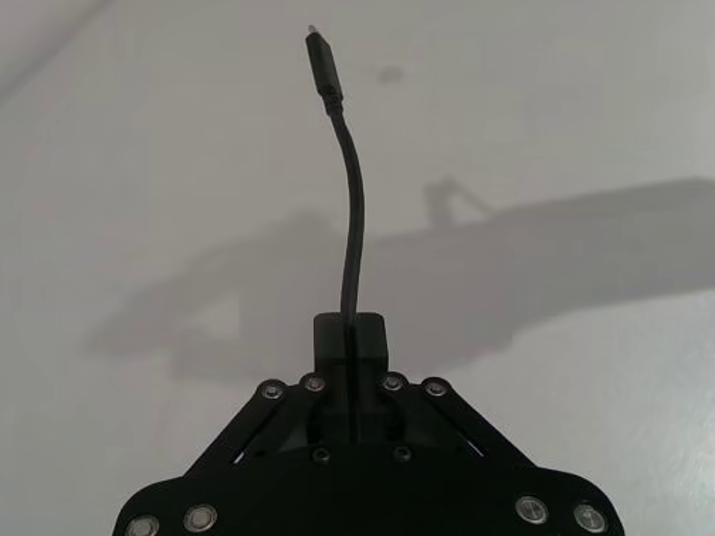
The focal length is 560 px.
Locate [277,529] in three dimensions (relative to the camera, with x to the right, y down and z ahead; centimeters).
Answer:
(-1.5, 4.8, 9.9)

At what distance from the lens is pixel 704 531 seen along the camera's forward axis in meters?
0.194

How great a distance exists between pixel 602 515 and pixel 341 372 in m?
0.074

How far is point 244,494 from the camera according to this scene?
0.347 feet

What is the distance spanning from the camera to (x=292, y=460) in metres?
0.114

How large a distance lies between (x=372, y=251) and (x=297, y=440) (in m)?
0.147

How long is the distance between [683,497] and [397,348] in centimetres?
11.7

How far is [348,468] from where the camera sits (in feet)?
0.369

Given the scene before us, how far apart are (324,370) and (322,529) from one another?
0.200 ft

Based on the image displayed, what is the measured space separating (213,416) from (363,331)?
96 millimetres

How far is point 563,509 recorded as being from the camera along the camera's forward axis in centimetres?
10.5

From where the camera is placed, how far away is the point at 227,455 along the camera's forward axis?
0.424ft

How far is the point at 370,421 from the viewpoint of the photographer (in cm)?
14.8

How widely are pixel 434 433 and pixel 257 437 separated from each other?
1.74 inches

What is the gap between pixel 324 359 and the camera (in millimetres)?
159

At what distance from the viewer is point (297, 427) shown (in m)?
0.139

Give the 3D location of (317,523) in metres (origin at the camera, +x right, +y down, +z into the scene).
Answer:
(-0.007, 0.047, 0.100)

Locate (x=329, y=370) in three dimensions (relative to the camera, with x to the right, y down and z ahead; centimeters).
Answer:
(-0.8, 2.9, 15.7)
